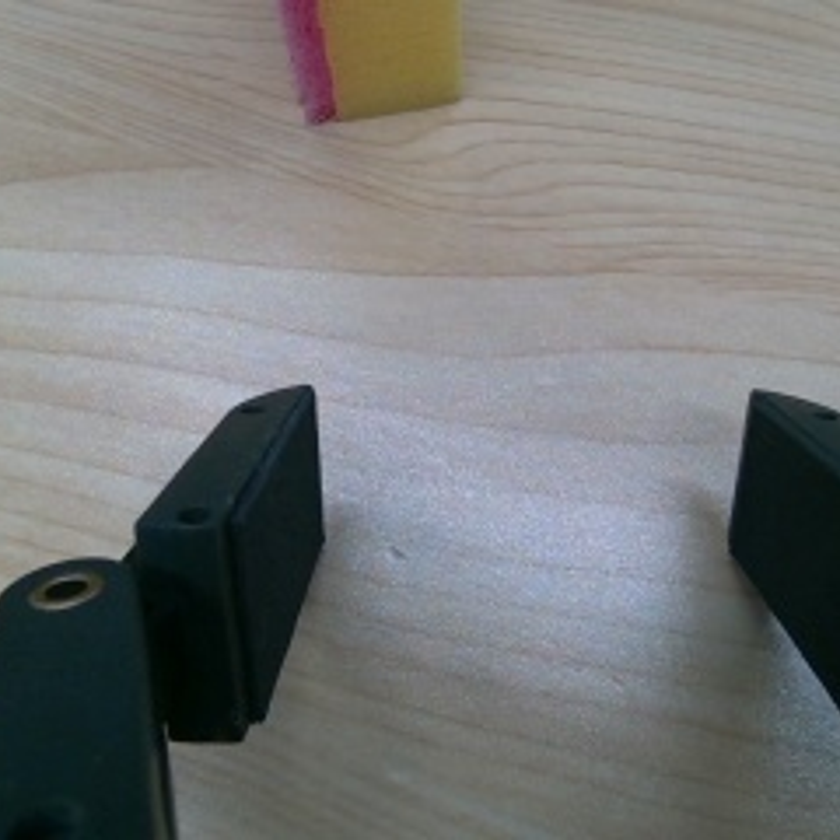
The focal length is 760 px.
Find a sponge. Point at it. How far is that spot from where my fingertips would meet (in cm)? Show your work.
Where the fingertips would meet: pixel (527, 464), depth ~ 11.2 cm
Sponge: pixel (372, 47), depth ~ 13.7 cm
Ahead = object depth - fingertip depth = 13.7 - 11.2 = 2.5 cm
Right of the fingertips ~ -2.6 cm
Down from the fingertips ~ -7.4 cm
Distance = sqrt(ahead**2 + right**2 + down**2) = sqrt(2.5**2 + (-2.6)**2 + (-7.4)**2) = 8.2 cm
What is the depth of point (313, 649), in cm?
10.1
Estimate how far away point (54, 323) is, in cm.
12.6
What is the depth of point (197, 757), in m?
0.10
